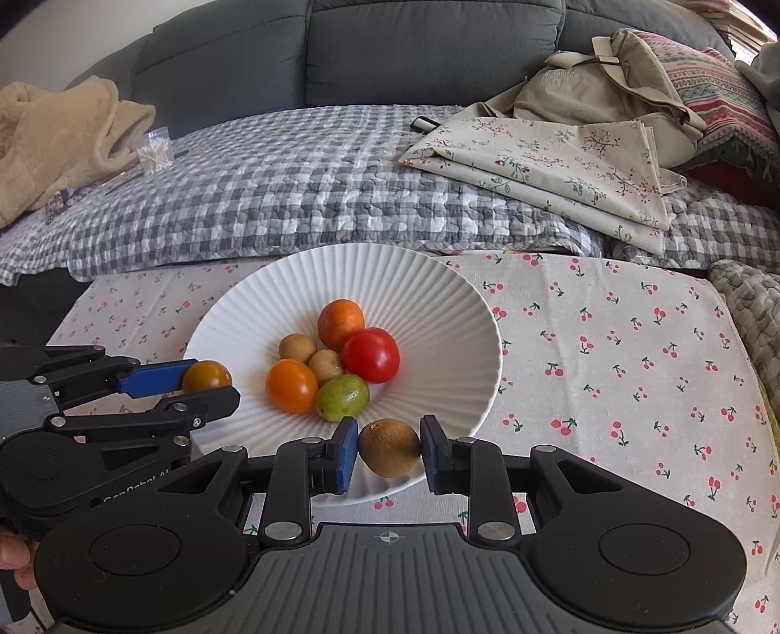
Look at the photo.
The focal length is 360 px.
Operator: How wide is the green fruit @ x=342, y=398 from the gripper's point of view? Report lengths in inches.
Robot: 1.3in.
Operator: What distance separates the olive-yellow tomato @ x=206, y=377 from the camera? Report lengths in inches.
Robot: 7.4in.
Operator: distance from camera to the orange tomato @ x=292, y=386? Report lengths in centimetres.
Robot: 21.9cm.
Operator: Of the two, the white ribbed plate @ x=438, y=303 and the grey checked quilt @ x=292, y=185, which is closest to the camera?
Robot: The white ribbed plate.
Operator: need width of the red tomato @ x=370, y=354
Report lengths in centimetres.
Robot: 3.9cm.
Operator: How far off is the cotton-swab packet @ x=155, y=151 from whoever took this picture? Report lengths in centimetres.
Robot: 49.3cm.
